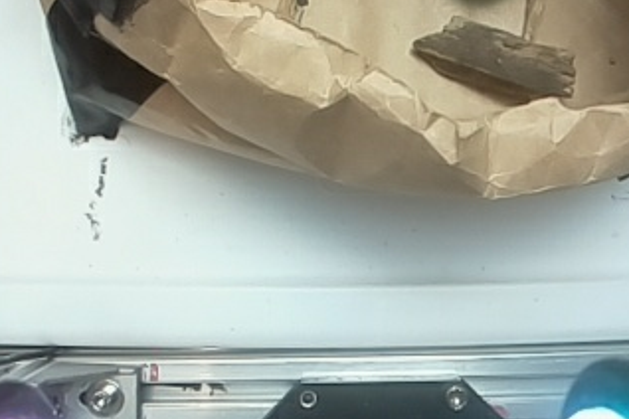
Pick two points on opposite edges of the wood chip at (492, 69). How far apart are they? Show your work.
Actual span ≈ 2.5 cm
Edges: (486, 89), (504, 33)
Apparent span = √((504 − 486)² + (89 − 33)²) = 59 px
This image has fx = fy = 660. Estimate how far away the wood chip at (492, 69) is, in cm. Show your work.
Depth = focal length × actual span / apparent span = 660 × 2.5 / 59 = 28.0 cm
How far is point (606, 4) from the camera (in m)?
0.282
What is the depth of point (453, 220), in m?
0.283
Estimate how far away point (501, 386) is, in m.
0.278
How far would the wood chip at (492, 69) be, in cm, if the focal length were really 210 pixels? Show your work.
Depth = focal length × actual span / apparent span = 210 × 2.5 / 59 = 8.9 cm
